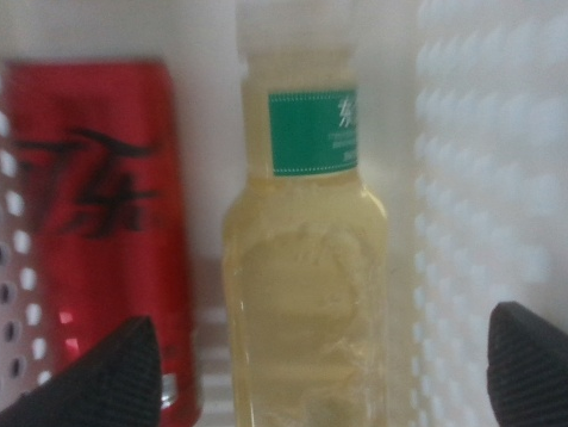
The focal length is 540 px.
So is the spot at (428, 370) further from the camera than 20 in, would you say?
No
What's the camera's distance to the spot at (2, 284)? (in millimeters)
212 mm
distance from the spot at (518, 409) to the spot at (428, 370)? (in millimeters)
164 mm
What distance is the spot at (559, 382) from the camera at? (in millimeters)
89 mm
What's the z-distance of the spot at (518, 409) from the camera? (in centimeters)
10.4 cm
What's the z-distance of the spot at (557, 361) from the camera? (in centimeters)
8.9 cm
